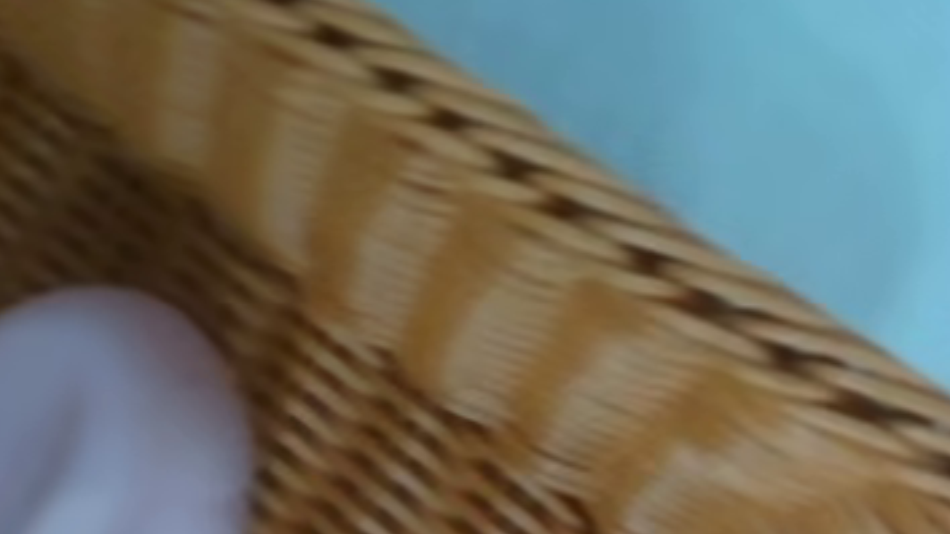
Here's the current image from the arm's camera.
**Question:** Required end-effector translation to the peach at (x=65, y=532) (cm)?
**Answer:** 4.1cm left; 10.0cm down; 12.6cm forward.

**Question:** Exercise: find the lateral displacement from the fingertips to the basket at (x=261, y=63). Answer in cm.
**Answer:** 0.7cm left.

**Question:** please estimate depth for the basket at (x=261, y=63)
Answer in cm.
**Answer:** About 24.7cm.

